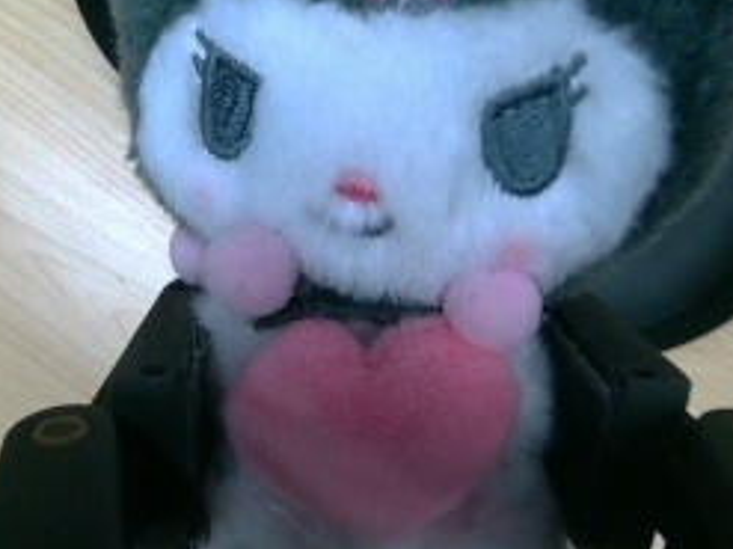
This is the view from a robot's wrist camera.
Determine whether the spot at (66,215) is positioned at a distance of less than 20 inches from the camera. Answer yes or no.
Yes.
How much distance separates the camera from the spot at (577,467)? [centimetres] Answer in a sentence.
The spot at (577,467) has a depth from the camera of 8.0 centimetres.
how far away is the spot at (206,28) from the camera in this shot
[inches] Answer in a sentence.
From the lens, the spot at (206,28) is about 2.8 inches away.
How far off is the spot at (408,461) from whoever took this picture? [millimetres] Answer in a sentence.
The range from the camera to the spot at (408,461) is 76 millimetres.
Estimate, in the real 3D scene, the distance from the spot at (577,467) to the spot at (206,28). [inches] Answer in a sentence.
A straight line from the spot at (577,467) to the spot at (206,28) would be 2.7 inches long.
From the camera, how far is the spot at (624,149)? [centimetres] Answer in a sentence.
Seen from the camera, the spot at (624,149) lies at a depth of 7.3 centimetres.
